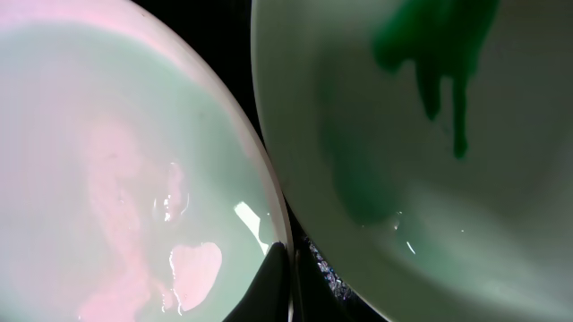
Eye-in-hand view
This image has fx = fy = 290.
Query: What's the distance from my viewpoint to the surface at (282, 134)?
A: 17.2 centimetres
B: 8.0 centimetres
Result: B
Query: the depth at the surface at (399, 130)?
A: 13.2 centimetres
B: 20.4 centimetres
C: 8.5 centimetres
Result: C
Query: What depth does the camera see the surface at (404, 300) at?
A: 33.3 centimetres
B: 13.8 centimetres
C: 21.4 centimetres
D: 8.8 centimetres
Result: D
Query: How far from the camera would you say the surface at (505, 139) is?
A: 8.0 centimetres
B: 12.7 centimetres
C: 20.2 centimetres
Result: A
Query: How far is the surface at (76, 47) from where the picture was taken?
A: 9.8 centimetres
B: 20.6 centimetres
Result: A
Query: From this vantage point, how far off is the surface at (226, 109)?
A: 9.0 centimetres
B: 5.6 centimetres
C: 2.1 centimetres
D: 3.5 centimetres
Result: A
Query: Give me the range from the camera to the surface at (209, 259).
A: 10.8 centimetres
B: 23.6 centimetres
Result: A
